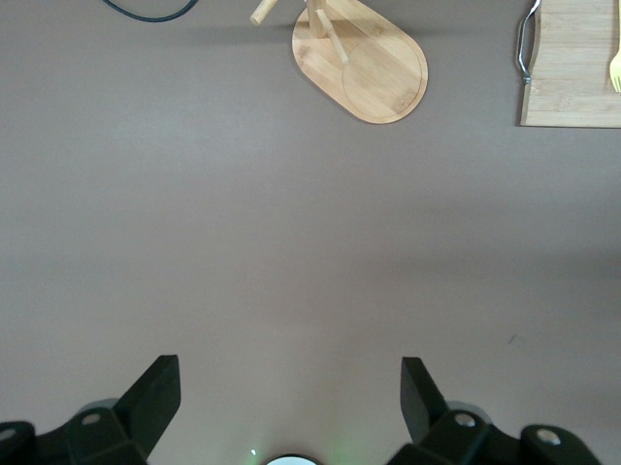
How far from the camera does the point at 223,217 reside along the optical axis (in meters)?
0.63

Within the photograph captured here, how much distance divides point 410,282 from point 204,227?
0.36m

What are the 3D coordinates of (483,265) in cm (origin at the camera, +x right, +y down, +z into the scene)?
(28.5, 4.9, 62.9)

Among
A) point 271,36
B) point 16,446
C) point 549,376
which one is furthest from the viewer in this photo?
point 549,376

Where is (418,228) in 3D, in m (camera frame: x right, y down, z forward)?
(0.173, -0.014, 0.620)

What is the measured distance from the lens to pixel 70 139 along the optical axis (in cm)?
61.0

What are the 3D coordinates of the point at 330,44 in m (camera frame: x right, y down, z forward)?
(0.025, -0.289, 0.560)

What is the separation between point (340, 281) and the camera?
2.108 ft

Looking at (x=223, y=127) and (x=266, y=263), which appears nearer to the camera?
(x=223, y=127)

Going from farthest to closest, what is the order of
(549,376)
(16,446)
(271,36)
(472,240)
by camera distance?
(549,376) > (472,240) > (271,36) > (16,446)

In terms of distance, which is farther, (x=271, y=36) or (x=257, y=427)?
(x=257, y=427)

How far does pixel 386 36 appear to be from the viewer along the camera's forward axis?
555 millimetres

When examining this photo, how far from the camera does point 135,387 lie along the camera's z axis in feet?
0.41

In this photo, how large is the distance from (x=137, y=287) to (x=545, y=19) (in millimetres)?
768

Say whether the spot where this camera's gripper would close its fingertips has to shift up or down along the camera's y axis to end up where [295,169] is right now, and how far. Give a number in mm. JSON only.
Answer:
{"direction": "up", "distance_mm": 171}

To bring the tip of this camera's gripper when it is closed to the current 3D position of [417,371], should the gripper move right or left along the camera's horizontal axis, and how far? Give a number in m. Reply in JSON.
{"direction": "right", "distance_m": 0.047}

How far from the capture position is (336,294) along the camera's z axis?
0.65 metres

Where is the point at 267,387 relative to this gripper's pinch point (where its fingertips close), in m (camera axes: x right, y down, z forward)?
(-0.075, 0.214, 0.523)

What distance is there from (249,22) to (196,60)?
100 mm

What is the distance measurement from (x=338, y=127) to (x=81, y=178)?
434mm

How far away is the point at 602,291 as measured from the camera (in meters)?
0.63

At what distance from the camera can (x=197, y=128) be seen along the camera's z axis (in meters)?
0.60

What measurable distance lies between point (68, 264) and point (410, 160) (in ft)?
2.01

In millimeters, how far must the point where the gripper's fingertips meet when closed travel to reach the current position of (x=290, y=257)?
475

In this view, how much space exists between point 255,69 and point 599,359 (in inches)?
30.03

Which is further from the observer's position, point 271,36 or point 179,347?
point 179,347

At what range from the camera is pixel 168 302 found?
661 mm
